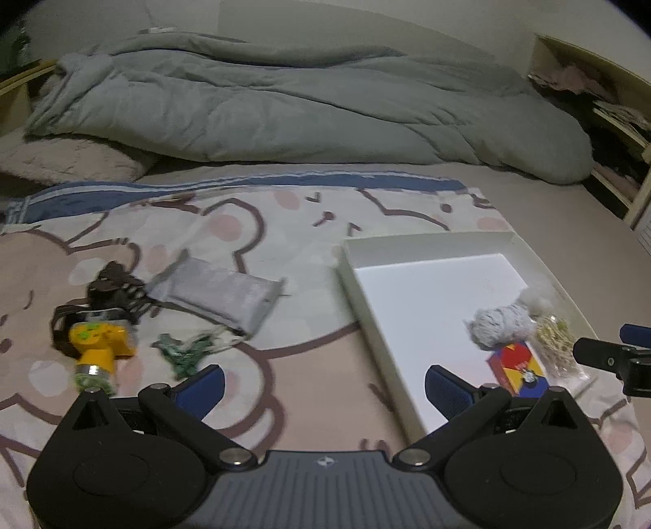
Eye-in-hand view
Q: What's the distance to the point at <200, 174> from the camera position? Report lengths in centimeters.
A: approximately 54.4cm
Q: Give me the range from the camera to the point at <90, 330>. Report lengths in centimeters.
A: approximately 23.7cm
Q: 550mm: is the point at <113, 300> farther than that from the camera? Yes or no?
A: no
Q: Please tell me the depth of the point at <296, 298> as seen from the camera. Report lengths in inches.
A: approximately 13.8in
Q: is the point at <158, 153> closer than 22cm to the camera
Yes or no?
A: no
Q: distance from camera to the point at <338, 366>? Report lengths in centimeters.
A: approximately 29.8cm
